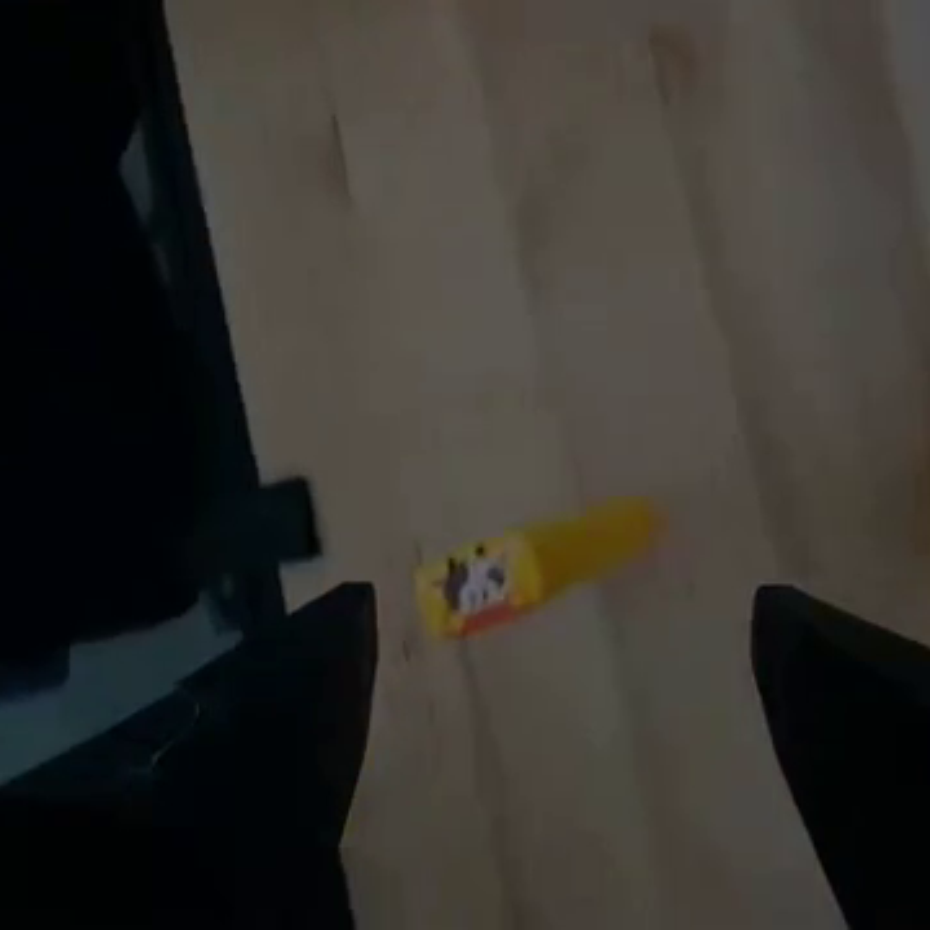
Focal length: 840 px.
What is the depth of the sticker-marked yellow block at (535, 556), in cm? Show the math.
True span ≈ 1.4 cm
Edge pixels: (524, 527), (552, 599)
Apparent span = sqrt((552 - 524)^2 + (599 - 527)^2) = 77 px
Depth = focal length * true span / apparent span = 840 * 1.4 / 77 = 15.3 cm
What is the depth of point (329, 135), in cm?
25.2
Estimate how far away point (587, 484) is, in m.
0.222
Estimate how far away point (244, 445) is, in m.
0.273
